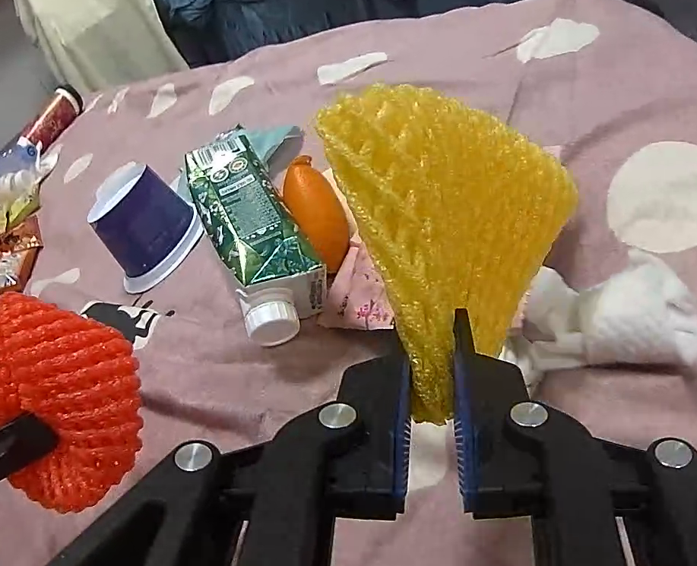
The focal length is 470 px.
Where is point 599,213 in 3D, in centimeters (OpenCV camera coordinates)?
(12.1, -3.2, 20.3)

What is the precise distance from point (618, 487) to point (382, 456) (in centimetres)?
4.1

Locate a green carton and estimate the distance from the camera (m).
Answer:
[251, 214], 0.254 m

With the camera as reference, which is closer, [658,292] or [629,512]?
[629,512]

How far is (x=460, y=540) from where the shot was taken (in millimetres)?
143

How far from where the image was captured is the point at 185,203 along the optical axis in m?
0.34

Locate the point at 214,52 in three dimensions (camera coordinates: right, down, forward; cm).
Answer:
(-62.6, -97.8, 182.4)

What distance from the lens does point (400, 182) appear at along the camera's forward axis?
127mm

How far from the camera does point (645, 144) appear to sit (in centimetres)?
20.0

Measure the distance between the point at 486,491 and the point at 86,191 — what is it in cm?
65.9

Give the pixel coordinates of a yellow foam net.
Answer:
(448, 207)

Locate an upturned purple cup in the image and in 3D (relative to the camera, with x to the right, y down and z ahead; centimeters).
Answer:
[144, 226], at (-14.4, -3.5, 30.6)

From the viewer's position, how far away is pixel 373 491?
0.07 m

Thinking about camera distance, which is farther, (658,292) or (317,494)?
(658,292)

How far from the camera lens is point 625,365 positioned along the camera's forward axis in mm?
148

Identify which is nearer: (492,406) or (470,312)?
(492,406)

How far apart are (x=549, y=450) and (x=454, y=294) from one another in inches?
2.28

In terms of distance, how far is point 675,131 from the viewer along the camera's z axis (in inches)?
7.67

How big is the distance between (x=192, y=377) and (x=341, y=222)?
128 mm

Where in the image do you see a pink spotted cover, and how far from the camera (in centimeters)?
[650, 85], 22.0 centimeters

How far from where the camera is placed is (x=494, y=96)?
10.80 inches
